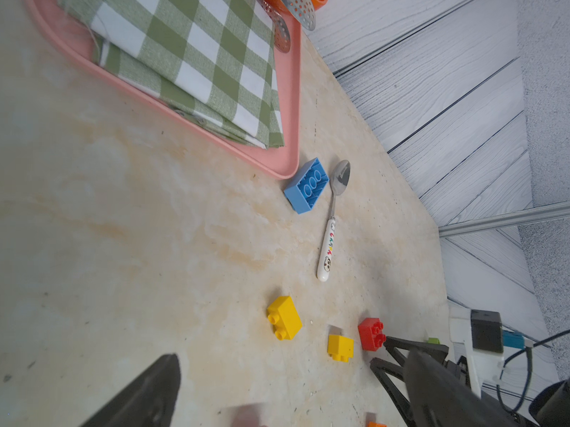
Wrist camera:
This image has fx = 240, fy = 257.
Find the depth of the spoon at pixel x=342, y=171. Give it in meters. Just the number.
0.360
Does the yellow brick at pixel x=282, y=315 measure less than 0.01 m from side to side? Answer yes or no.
No
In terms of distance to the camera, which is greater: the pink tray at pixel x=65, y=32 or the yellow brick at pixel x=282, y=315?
yellow brick
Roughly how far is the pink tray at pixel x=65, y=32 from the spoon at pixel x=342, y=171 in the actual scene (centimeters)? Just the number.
30.7
